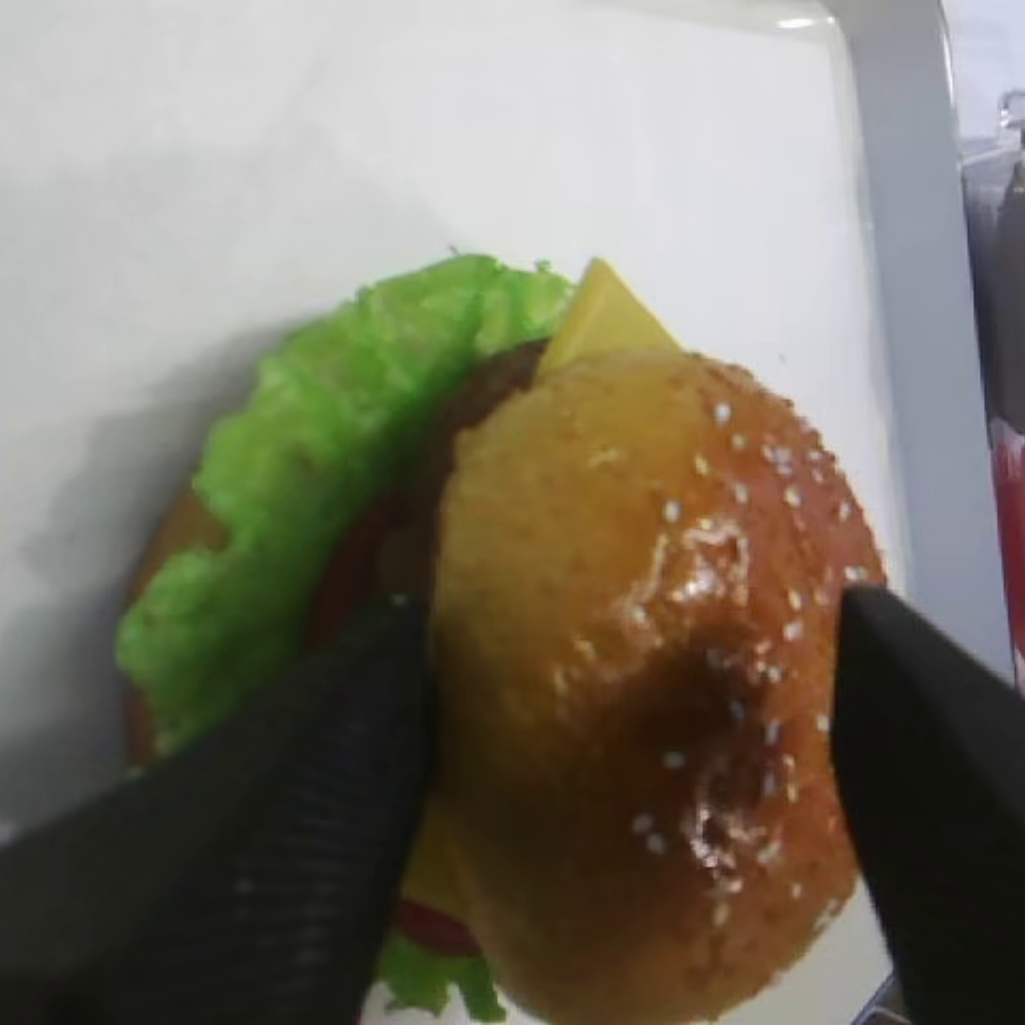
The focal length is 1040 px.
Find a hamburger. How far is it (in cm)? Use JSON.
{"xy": [628, 532], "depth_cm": 11.2}
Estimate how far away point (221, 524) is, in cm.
12.4
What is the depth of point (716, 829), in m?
0.11
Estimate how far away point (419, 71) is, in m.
0.18
